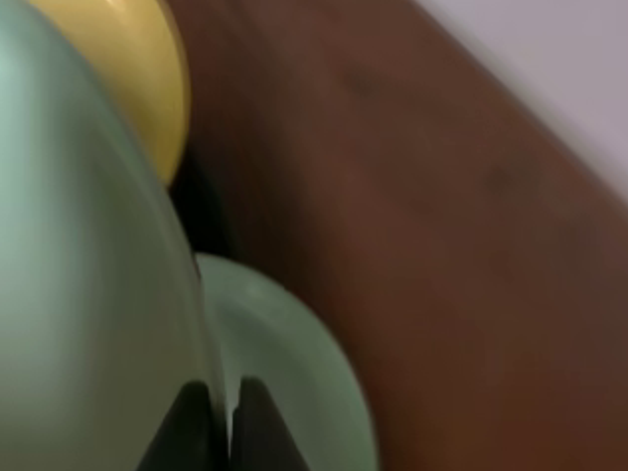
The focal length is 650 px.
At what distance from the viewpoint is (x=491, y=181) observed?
470 mm

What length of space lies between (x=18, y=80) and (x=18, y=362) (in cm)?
5.3

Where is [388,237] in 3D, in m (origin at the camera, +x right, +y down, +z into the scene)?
(0.044, 0.001, 0.412)

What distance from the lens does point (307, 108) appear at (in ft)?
1.31

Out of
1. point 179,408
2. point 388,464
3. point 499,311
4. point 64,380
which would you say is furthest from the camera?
point 499,311

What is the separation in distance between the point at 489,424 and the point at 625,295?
16.7 cm

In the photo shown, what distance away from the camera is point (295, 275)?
37.0 cm

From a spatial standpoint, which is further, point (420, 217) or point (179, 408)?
point (420, 217)

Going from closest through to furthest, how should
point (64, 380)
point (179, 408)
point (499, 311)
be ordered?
point (179, 408)
point (64, 380)
point (499, 311)

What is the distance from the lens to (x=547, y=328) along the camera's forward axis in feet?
1.53

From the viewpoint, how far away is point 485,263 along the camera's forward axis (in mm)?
450

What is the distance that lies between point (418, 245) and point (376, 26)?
15.1 centimetres

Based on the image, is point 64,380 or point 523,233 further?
point 523,233

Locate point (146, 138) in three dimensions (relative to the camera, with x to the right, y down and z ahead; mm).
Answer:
(-80, -46, 297)

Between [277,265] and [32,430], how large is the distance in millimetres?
252

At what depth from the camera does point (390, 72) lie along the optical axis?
1.450 ft

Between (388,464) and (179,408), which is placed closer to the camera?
(179,408)

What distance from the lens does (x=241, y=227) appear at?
0.36m

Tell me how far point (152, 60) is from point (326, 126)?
0.14 metres

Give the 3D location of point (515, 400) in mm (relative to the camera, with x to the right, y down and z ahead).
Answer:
(125, 104, 439)

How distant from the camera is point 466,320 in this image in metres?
0.43

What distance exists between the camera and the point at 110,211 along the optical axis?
0.12 meters

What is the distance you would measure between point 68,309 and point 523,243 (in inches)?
15.90
